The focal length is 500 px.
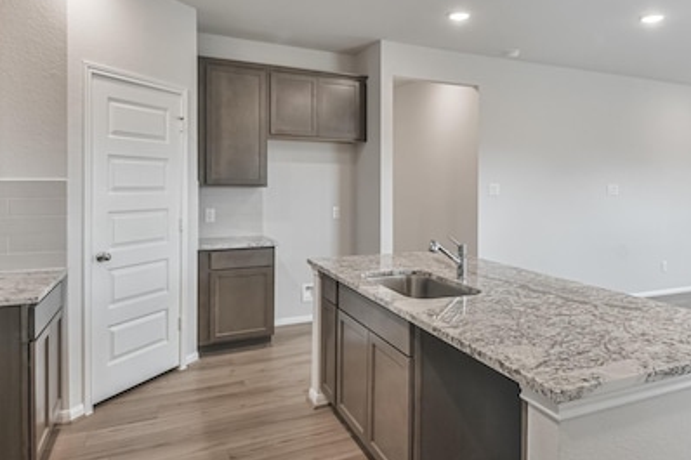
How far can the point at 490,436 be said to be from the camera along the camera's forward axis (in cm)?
213

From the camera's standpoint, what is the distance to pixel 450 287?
254 cm

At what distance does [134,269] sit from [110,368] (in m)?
0.62

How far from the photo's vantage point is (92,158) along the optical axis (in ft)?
10.4

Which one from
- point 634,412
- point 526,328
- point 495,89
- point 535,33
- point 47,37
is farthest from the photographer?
point 495,89

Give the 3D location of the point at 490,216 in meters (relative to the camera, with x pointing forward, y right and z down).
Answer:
(5.06, 1.52, -0.15)

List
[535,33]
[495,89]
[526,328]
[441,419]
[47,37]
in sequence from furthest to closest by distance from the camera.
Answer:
[495,89] > [535,33] > [47,37] > [441,419] > [526,328]

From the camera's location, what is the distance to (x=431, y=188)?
6.00 metres

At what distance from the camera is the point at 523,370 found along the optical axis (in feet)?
4.26

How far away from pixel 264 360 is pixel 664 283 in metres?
5.02

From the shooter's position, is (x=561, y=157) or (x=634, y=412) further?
(x=561, y=157)

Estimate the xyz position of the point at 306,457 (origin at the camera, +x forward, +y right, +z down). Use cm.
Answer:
(270, -18, 116)

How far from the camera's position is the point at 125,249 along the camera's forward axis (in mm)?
3445

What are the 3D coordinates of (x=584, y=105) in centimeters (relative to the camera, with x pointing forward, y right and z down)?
(538, 274, -143)

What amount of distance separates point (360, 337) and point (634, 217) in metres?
4.71

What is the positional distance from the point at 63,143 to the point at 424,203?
158 inches

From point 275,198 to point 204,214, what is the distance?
0.65 metres

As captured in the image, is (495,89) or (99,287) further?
(495,89)

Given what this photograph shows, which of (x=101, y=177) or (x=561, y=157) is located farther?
(x=561, y=157)

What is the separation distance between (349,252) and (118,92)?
2.62m

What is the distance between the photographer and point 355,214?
5120 mm

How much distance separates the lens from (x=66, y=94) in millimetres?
3040

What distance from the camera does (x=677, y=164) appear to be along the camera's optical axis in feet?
19.3
